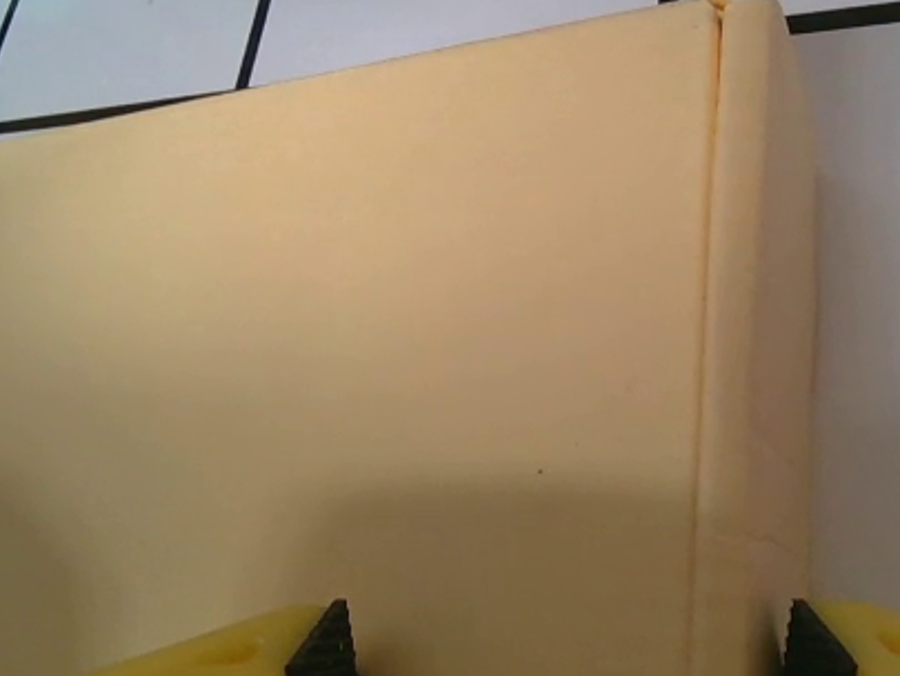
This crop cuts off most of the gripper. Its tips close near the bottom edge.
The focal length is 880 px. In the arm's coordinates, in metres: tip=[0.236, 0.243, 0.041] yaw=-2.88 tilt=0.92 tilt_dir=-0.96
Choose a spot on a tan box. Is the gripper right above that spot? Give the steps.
Tan box: at (430, 339)
Spot straight below the gripper: (570, 651)
Offset right in the picture ≈ -0.017 m
Offset up in the picture ≈ 0.038 m
Picture right, in the arm's axes = (cos(yaw), sin(yaw)) = (cos(-2.88), sin(-2.88)) = (-0.966, -0.259)
Picture up, in the arm's axes = (-sin(yaw), cos(yaw)) = (0.259, -0.966)
Move = offset right · picture right + offset up · picture up = -0.017 · (-0.966, -0.259) + 0.038 · (0.259, -0.966) = (0.026, -0.032) m
Goal = tip + move = (0.236, 0.243) + (0.026, -0.032) = (0.262, 0.211) m
Distance to move = √(0.026² + (-0.032)²) = 0.041 m
Lined up (within 0.02 m)? 0.041 ≥ 0.02, so no
